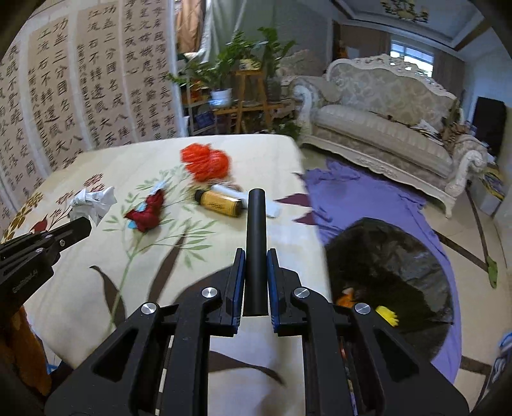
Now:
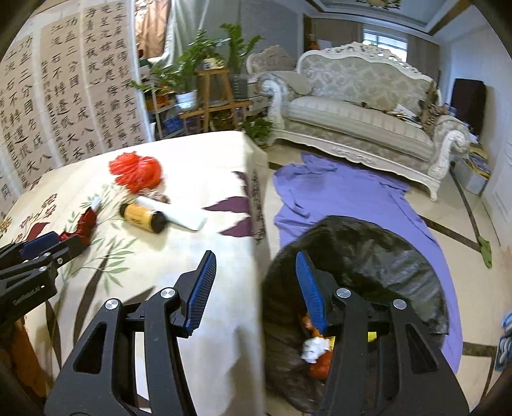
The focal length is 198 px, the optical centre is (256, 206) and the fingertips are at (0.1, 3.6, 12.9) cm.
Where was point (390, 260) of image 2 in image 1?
[410, 260]
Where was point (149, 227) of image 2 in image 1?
[232, 211]
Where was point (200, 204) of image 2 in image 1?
[272, 197]
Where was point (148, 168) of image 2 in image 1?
[220, 161]
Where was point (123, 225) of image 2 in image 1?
[197, 208]
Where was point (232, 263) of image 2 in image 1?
[308, 245]
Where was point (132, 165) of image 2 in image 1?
[204, 156]
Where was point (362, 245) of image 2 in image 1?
[387, 245]
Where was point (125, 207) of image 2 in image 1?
[202, 193]
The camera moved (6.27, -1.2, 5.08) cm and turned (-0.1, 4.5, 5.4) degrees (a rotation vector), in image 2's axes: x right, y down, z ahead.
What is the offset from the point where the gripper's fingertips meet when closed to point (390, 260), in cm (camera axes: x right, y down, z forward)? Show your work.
In image 1: (410, 260)
Lens distortion: significant, but it mostly cancels in the depth
Without the rotation = (410, 260) rotated by (0.1, -4.5, -5.4) degrees = (390, 243)
Disparity in y = 243 − 260 = -17 px
Pixels from centre = 243 − 206 = 37 px
Depth = (focal length × move down − pixels from centre × move ahead) / disparity = (198 × (-1.2) − 37 × 5.08) / (-17) = (-237.6 − 187.96) / (-17) = -425.56 / (-17) = 25.0 cm
Right of the camera ≈ 21.1 cm
Down from the camera ≈ 8.6 cm
Offset = (right, down, depth) − fingertips = (21.1, 8.6, 25.0) − (0.1, 3.6, 12.9) = (21.0, 5.0, 12.1) cm
Between the fingers? no
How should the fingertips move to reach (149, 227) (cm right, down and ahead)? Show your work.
In image 1: (232, 211)
Lens distortion: too large to triangulate
Depth ≈ 17.8 cm
Right of the camera ≈ -10.8 cm
Down from the camera ≈ 2.1 cm
Offset = (right, down, depth) − fingertips = (-10.8, 2.1, 17.8) − (0.1, 3.6, 12.9) = (-10.9, -1.5, 4.9) cm
Between the fingers? no
